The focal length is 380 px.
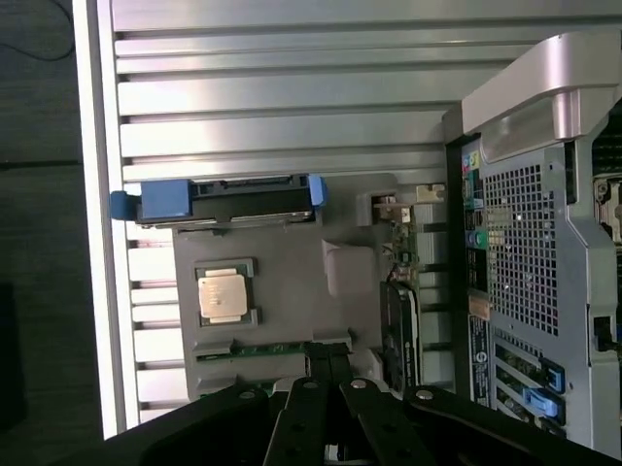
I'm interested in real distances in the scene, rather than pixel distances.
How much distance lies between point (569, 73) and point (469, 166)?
0.137 meters

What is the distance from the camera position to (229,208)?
217mm

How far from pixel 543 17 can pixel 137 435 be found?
47.4cm

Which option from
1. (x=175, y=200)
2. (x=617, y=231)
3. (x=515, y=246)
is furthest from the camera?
(x=617, y=231)

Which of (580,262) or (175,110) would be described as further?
(175,110)

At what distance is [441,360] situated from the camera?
0.381 m

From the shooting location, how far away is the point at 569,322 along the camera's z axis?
22.7 centimetres

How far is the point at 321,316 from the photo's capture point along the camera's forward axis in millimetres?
369

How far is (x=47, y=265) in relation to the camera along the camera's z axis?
121.8 cm

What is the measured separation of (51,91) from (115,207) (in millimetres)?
1326

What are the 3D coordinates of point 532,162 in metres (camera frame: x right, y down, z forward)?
(0.149, -0.050, 0.255)

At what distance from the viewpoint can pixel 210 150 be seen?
0.370 m

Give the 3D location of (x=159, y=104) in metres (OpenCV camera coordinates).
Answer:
(-0.145, -0.129, 0.367)

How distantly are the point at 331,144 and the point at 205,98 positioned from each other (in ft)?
0.426

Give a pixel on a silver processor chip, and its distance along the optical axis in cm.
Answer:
(224, 294), 35.1 cm

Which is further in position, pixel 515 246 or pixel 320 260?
pixel 320 260

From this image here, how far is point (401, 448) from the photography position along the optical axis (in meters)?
0.076

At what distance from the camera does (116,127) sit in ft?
1.200
